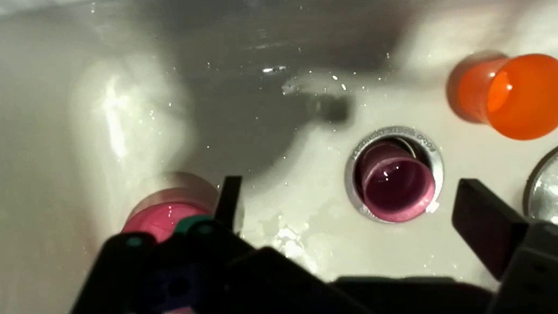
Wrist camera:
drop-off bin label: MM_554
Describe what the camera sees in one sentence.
A black gripper reaches over a wet, light-coloured sink with pink and orange cups in it, one of the pink ones sitting in the round metal drain.

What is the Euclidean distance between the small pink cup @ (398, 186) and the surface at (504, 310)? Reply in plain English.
From the small pink cup @ (398, 186) to the surface at (504, 310) it is 37.6 cm.

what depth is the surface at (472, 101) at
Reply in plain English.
The surface at (472, 101) lies at roughly 39.0 cm from the camera.

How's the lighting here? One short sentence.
It's uneven, with bright glare on the wet surface and a dark shadow across the top middle.

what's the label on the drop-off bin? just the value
MM_554

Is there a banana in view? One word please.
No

